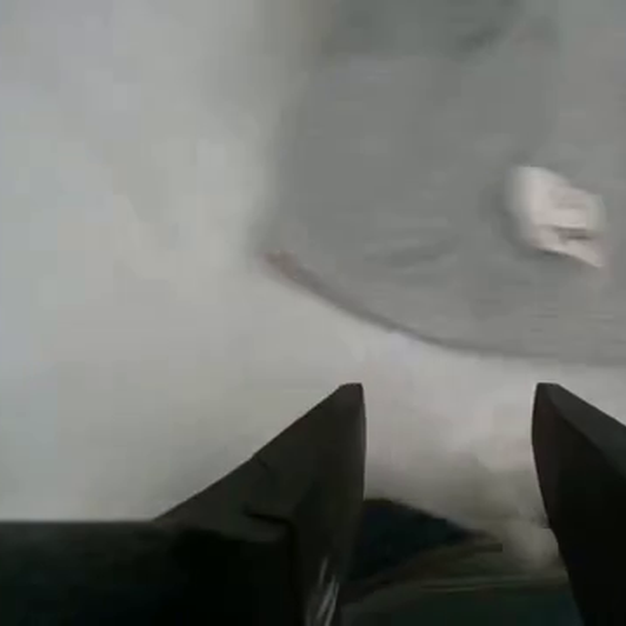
do the fingertips undershoot the paper tag when the gripper goes 3.8 inches forward?
Yes
The grey cloth near (466,89) remains still. In the picture, must the paper tag travel down or up to get to it?
Up
Is the paper tag left of the claw?
No
Can you tell if your hand is to the right of the grey cloth near (466,89)?
No
